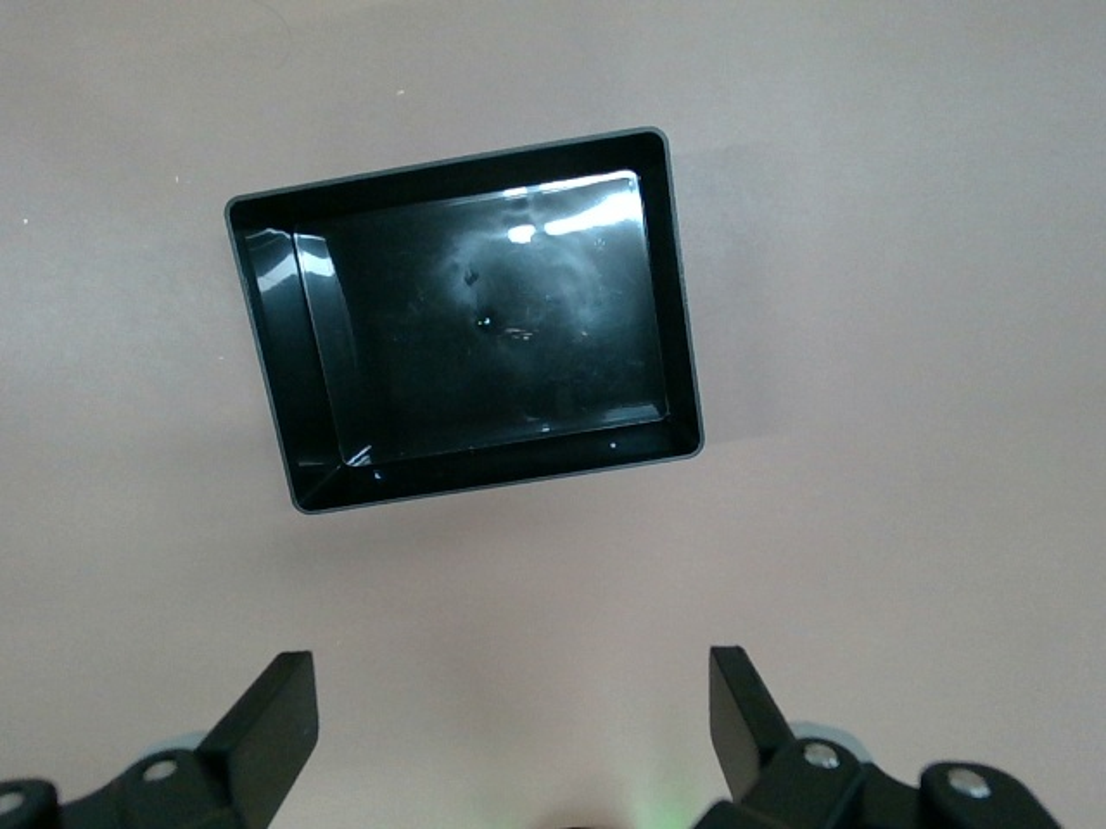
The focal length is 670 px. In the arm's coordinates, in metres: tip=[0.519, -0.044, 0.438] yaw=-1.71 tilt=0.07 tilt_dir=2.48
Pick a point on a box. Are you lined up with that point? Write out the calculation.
Box: at (674, 311)
Spot straight below the gripper: (557, 397)
Gap right in the picture ≈ 0.094 m
Gap up in the picture ≈ 0.076 m
Picture right, in the arm's axes = (cos(yaw), sin(yaw)) = (cos(-1.71), sin(-1.71)) = (-0.139, -0.990)
Picture up, in the arm's axes = (-sin(yaw), cos(yaw)) = (0.990, -0.139)
Move = gap right · picture right + gap up · picture up = 0.094 · (-0.139, -0.990) + 0.076 · (0.990, -0.139) = (0.062, -0.104) m
New position = tip + move = (0.519, -0.044) + (0.062, -0.104) = (0.581, -0.148) m
Distance to move = √(0.062² + (-0.104)²) = 0.121 m
Lined up (within 0.02 m)? 0.121 ≥ 0.02, so no
